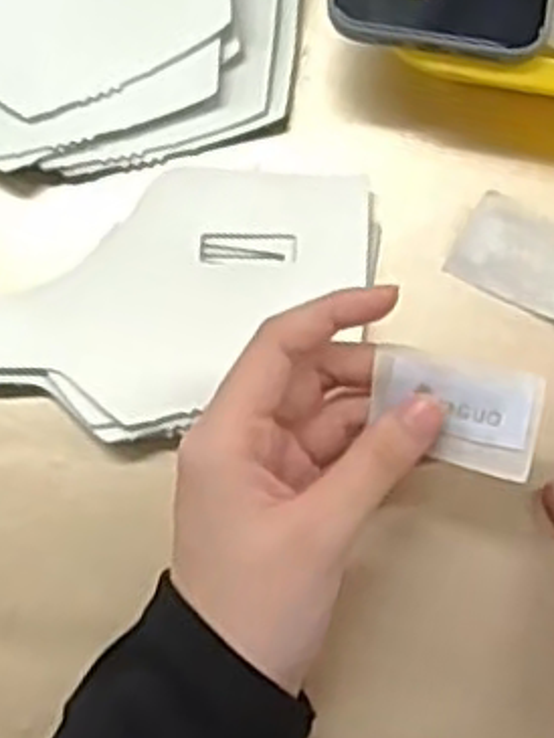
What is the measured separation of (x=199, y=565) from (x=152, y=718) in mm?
44

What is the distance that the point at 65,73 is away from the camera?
0.431m

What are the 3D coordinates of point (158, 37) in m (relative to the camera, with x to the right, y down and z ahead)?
(-0.045, -0.125, 0.430)

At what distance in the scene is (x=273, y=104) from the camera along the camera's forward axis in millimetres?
435

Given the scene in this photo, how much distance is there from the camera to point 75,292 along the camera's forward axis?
42.9 centimetres

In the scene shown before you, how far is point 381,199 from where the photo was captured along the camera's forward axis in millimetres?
428

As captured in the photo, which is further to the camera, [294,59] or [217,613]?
[294,59]

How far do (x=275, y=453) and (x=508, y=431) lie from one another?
0.076 meters

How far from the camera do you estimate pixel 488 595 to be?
41.0 cm

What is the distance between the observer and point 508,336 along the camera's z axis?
0.421 metres

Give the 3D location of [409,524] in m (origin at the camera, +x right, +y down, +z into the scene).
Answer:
(0.047, 0.054, 0.419)

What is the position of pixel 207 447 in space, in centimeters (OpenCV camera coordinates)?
(-2.1, 2.3, 36.6)

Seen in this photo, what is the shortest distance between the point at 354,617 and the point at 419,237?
0.447 ft

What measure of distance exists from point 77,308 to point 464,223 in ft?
0.475

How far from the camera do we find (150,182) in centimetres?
43.7

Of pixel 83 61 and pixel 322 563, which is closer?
pixel 322 563

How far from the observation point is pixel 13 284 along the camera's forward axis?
0.432 metres

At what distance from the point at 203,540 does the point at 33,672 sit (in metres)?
0.093

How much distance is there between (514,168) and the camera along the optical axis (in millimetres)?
430

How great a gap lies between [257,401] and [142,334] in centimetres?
7.3

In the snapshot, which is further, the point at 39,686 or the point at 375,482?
the point at 39,686
